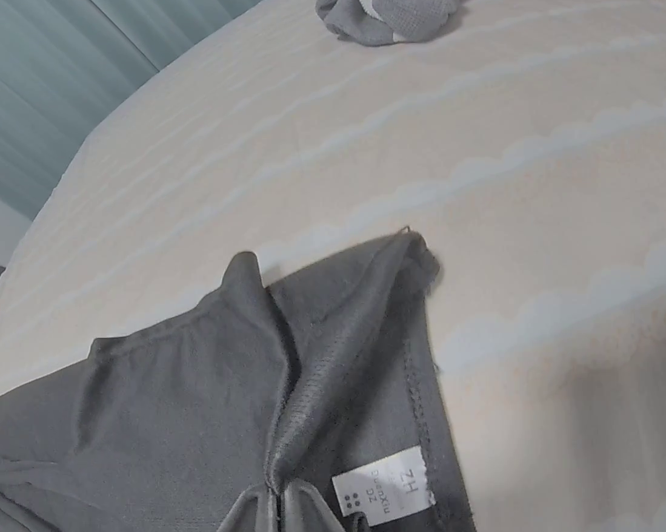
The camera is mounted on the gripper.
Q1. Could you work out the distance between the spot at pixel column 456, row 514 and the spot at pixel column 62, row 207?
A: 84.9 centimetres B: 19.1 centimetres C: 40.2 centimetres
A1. A

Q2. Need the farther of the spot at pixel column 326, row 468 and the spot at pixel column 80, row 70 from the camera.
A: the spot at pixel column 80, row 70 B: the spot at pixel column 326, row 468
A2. A

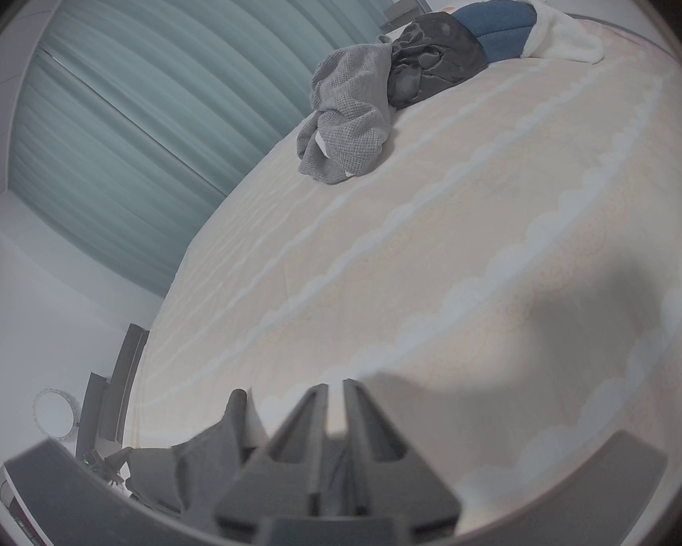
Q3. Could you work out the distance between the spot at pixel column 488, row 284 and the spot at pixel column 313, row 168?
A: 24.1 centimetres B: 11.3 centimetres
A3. A

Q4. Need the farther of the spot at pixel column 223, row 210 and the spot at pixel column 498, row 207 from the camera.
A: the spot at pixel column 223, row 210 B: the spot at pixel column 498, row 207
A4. A

